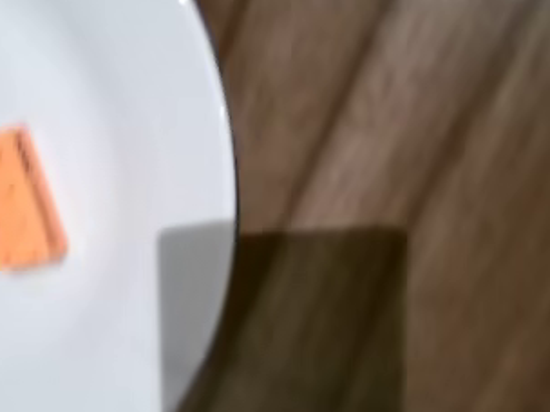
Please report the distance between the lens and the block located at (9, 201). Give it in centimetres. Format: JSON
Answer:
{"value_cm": 14.8}
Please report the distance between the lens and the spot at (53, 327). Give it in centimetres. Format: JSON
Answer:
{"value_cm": 15.5}
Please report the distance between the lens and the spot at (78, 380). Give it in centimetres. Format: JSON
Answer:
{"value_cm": 14.8}
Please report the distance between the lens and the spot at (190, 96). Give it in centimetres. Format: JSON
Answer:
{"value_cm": 12.9}
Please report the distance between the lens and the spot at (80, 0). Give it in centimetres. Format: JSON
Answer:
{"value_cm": 13.8}
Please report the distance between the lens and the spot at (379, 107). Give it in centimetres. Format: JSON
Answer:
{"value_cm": 14.3}
